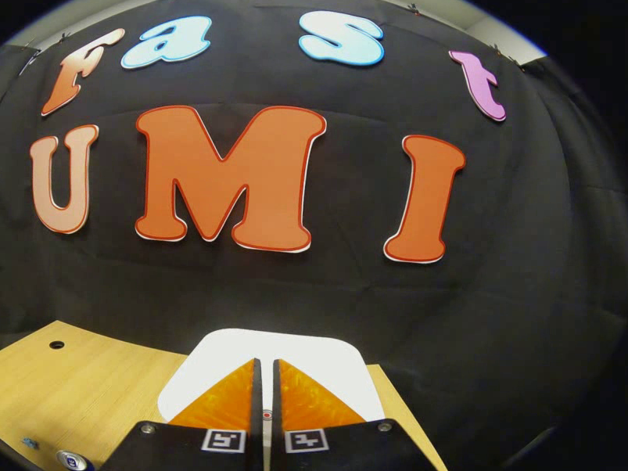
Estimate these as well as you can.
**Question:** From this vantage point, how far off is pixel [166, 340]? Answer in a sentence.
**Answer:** It's roughly 19.4 inches from the lens.

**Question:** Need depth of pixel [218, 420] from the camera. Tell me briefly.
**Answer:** Somewhere near 2.6 inches.

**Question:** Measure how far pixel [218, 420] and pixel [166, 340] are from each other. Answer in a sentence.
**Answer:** I'd say 23.0 inches.

